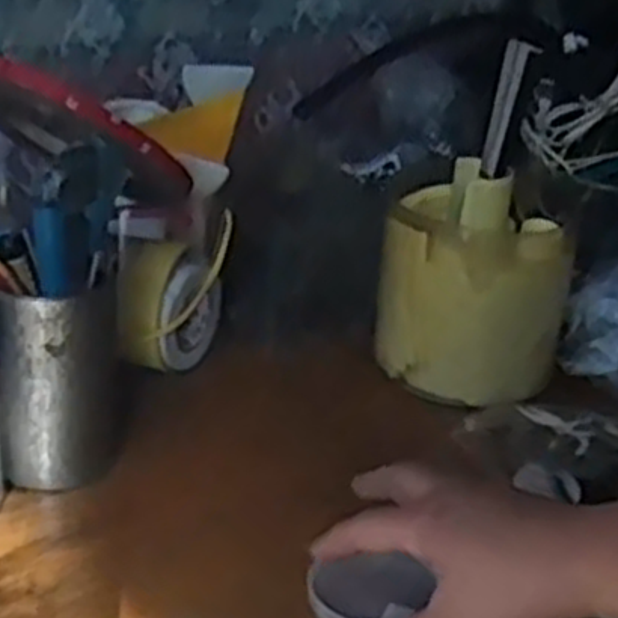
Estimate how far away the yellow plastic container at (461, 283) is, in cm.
68.7
